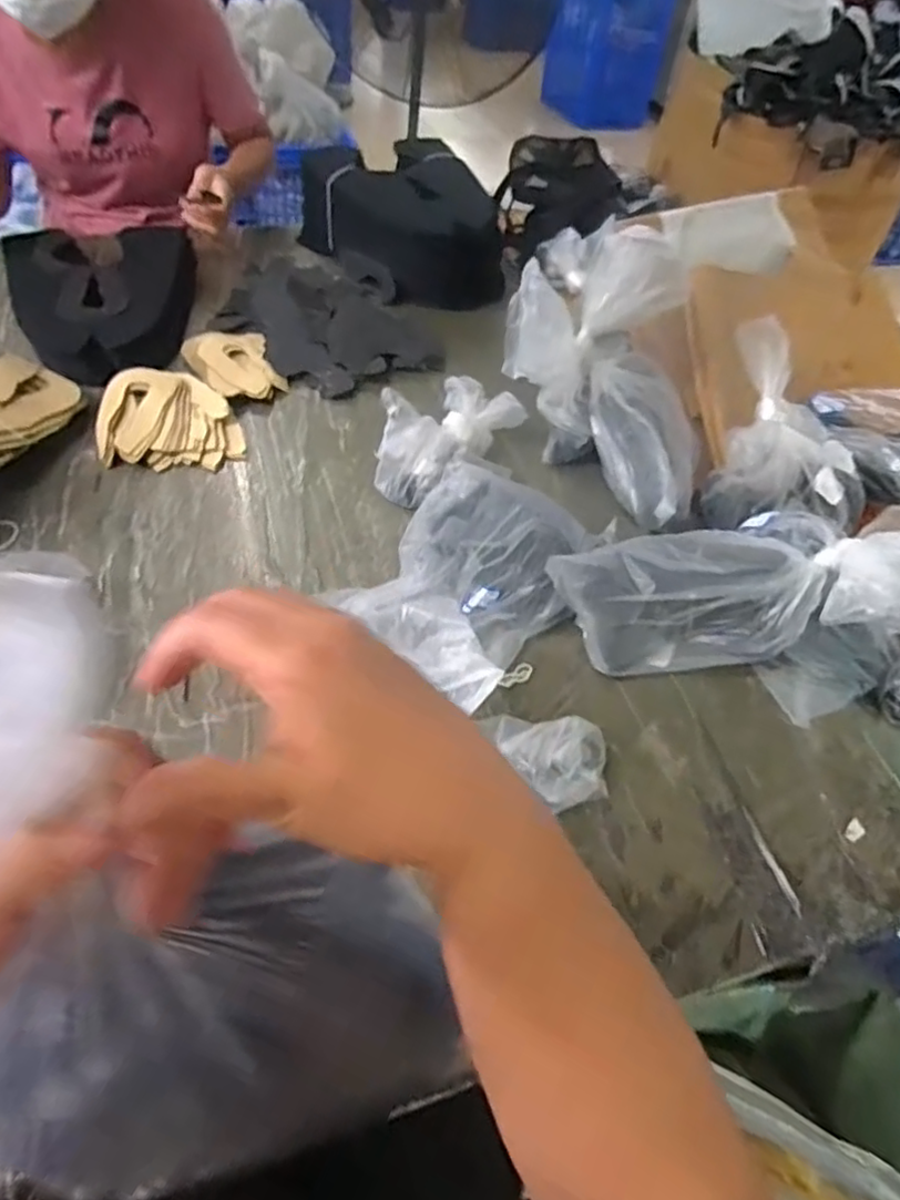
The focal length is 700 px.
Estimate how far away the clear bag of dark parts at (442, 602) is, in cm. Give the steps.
Edges: (548, 497), (400, 656)
Actual span ≈ 19.8 cm
Span in pixels = √((548 - 400)² + (656 - 497)²) = 217 px
Distance from the camera = focal length · actual span / span in pixels = 700 · 19.8 / 217 = 63.9 cm
